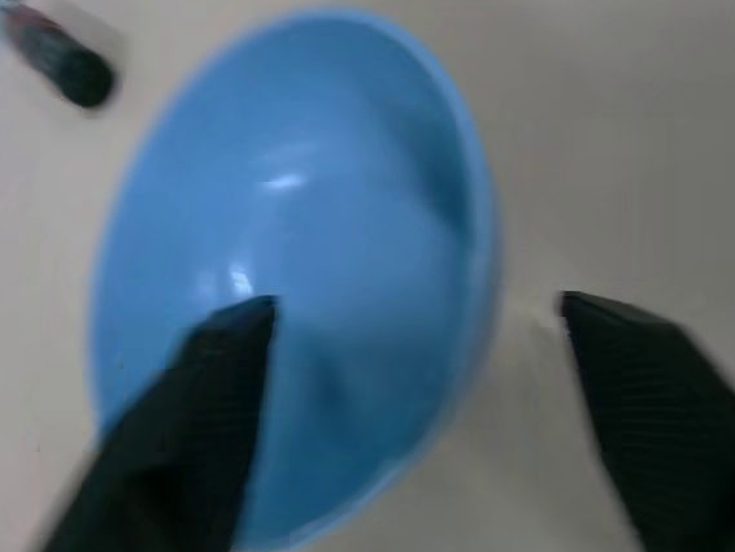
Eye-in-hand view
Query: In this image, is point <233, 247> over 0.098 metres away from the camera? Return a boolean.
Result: True
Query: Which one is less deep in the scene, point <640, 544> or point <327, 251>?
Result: Point <640, 544>.
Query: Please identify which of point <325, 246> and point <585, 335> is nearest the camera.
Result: Point <585, 335>.
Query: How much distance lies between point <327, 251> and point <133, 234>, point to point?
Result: Around 0.075 metres.
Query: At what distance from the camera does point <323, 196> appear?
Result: Around 0.182 metres.
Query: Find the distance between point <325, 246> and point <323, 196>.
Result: Around 0.018 metres.
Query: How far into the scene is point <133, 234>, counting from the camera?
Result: Around 0.191 metres.
